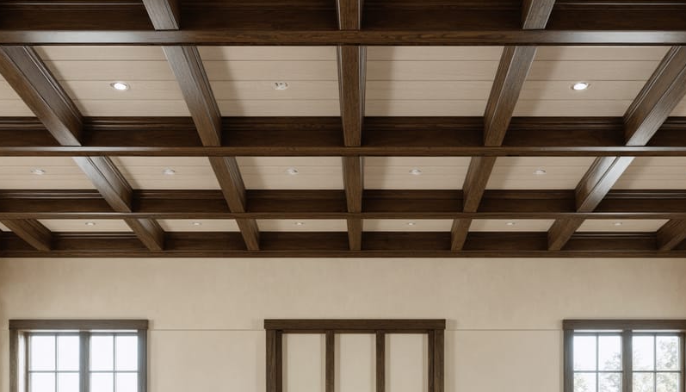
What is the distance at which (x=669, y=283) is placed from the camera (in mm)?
10520

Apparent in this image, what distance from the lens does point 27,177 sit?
28.2 ft

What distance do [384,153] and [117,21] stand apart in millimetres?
2678

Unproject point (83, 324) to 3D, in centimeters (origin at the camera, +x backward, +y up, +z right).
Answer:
(-1052, -150, -302)

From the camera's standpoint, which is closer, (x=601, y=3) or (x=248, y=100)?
(x=601, y=3)

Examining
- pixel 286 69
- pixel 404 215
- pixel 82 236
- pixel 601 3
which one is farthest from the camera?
pixel 82 236

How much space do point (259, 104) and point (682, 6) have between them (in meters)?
3.12

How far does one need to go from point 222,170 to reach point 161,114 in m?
0.96

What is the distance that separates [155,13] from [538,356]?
710 cm

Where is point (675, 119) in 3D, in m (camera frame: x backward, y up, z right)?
(-6.98, 0.60, 2.59)

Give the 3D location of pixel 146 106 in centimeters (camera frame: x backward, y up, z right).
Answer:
(-686, 68, -149)

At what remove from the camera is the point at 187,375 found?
10484 mm

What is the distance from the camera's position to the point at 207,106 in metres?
6.47

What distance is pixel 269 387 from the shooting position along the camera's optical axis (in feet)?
34.0

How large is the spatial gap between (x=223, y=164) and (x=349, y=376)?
12.4 ft

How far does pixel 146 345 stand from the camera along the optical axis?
10524 mm

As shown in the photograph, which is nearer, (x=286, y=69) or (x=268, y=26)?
(x=268, y=26)

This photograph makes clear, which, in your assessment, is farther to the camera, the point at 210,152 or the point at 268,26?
the point at 210,152

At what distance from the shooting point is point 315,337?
10552 millimetres

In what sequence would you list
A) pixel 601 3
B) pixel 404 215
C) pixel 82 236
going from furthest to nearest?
pixel 82 236, pixel 404 215, pixel 601 3

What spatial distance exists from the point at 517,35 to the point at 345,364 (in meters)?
6.22

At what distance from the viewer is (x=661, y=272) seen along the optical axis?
34.6ft

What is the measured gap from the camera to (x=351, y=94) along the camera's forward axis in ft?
19.6
